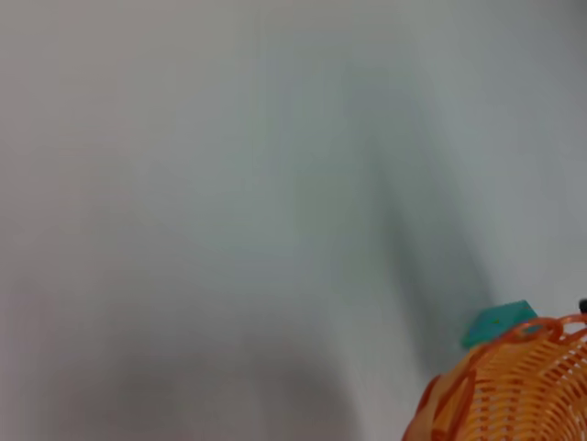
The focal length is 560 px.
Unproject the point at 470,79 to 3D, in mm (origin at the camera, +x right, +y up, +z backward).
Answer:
(148, 123, -473)

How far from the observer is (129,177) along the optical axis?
1.070 ft

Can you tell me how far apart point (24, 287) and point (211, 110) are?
0.501 ft

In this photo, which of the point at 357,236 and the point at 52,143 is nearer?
the point at 52,143

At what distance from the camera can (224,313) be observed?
1.072 ft

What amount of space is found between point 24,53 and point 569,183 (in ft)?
1.41

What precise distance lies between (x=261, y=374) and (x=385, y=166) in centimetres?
17.5

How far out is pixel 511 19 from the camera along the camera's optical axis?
1.701ft

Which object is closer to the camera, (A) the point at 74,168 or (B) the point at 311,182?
(A) the point at 74,168

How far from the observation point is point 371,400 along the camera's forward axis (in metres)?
0.35

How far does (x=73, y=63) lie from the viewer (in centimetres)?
33.2

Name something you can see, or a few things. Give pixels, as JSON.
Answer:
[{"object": "block", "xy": [498, 322]}]

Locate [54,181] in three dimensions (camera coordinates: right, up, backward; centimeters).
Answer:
(-13.0, 2.5, -30.9)

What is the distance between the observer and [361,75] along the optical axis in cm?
42.3

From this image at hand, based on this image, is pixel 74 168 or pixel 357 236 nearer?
pixel 74 168

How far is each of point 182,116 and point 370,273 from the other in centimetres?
15.9

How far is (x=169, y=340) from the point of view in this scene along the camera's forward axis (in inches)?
12.21

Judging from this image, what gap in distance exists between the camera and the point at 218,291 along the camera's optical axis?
32.9cm
